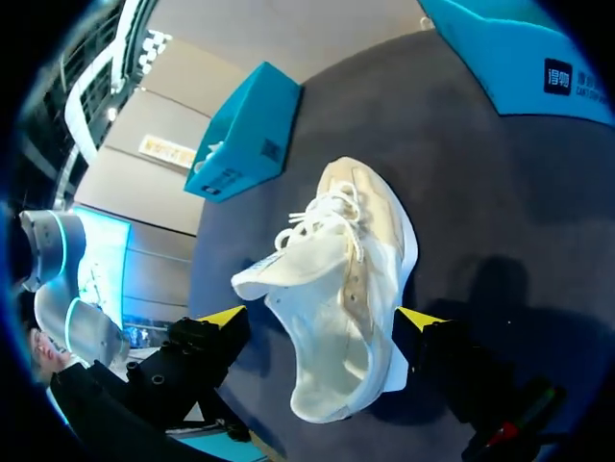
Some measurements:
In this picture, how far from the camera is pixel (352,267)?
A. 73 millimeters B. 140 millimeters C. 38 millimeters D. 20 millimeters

B

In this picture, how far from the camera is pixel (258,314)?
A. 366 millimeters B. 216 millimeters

A

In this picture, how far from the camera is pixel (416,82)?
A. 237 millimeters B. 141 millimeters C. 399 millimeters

A

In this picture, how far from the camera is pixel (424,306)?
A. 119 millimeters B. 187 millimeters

B

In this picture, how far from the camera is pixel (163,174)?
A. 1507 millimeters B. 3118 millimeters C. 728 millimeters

A

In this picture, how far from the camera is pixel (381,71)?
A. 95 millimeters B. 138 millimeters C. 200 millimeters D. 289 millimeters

D

